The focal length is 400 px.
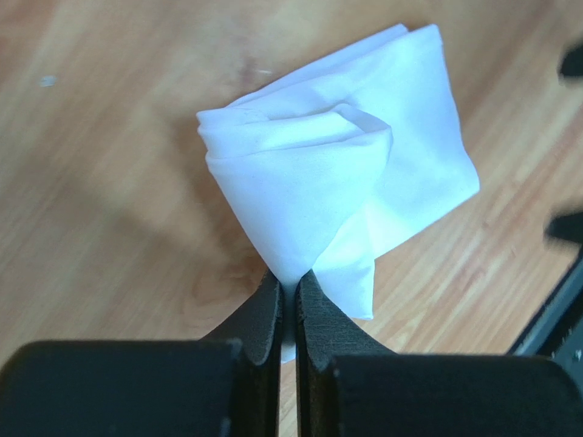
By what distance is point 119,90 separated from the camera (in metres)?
0.122

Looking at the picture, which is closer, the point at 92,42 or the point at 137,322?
the point at 92,42

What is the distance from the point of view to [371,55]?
142mm

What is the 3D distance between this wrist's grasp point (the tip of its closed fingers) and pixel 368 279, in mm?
30

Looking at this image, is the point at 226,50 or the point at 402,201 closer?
the point at 226,50

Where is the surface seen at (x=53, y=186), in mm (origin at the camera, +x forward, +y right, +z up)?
(122, -74, 10)

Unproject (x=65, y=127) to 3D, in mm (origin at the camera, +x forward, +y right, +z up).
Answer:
(120, -69, 28)

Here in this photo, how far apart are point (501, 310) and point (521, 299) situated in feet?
0.046

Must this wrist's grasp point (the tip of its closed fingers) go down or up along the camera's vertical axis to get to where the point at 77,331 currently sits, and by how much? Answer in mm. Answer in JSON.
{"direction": "down", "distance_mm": 19}

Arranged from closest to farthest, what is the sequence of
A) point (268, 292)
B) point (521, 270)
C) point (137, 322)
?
point (268, 292), point (137, 322), point (521, 270)

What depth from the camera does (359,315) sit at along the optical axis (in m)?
0.150

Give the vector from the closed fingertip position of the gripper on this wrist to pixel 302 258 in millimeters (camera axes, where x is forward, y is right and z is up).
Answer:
(-34, 3, 9)

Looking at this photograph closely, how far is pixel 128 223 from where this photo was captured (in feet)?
0.437

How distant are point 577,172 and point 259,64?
0.178 meters

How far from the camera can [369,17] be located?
144 millimetres

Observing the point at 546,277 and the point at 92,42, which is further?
the point at 546,277

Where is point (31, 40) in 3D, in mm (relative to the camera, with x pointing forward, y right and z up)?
(111, -73, 50)

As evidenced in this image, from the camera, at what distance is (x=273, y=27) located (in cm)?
13.3

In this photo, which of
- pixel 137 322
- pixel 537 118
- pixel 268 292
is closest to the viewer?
pixel 268 292

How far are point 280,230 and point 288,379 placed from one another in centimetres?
4.7

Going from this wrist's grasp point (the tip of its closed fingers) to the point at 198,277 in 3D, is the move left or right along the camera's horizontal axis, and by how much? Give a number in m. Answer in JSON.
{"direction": "left", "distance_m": 0.034}

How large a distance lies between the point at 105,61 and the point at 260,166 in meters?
0.060

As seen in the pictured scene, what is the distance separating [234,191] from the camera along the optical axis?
11.0cm

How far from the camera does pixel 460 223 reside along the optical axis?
18.6 centimetres

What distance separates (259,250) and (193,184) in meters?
0.039

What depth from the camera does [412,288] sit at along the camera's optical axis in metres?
0.185

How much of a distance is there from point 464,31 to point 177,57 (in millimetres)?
115
